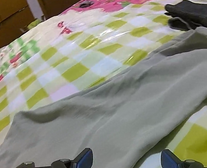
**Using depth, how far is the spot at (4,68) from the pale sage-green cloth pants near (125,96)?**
683 mm.

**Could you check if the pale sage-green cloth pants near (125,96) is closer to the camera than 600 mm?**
Yes.

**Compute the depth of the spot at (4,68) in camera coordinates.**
708 mm.

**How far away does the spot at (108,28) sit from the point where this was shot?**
545 mm.

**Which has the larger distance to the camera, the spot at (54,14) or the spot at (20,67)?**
The spot at (54,14).

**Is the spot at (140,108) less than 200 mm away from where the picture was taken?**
No.

